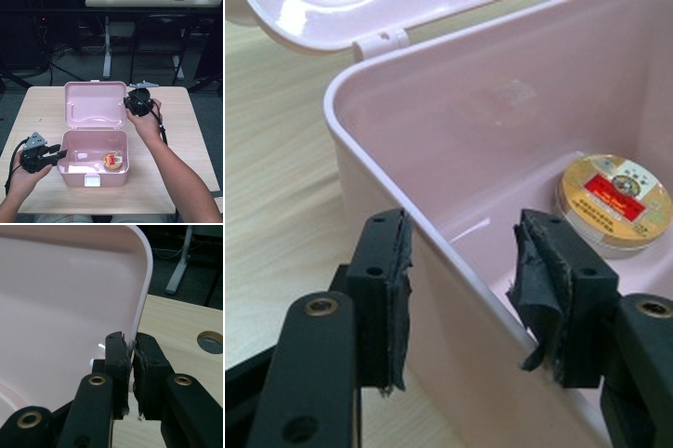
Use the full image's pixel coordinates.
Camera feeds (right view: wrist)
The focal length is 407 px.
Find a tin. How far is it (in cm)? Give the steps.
Location: (616, 198)
Opposite edges: (575, 162), (654, 241)
Span in the image = √((654 − 575)² + (241 − 162)²) = 112 px
Actual span ≈ 6.9 cm
Distance from the camera = focal length × actual span / span in the image = 407 × 6.9 / 112 = 25.1 cm
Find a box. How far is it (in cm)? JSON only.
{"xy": [453, 316], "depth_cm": 11.0}
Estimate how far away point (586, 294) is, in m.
0.073
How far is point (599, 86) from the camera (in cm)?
26.0
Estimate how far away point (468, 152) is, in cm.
23.0
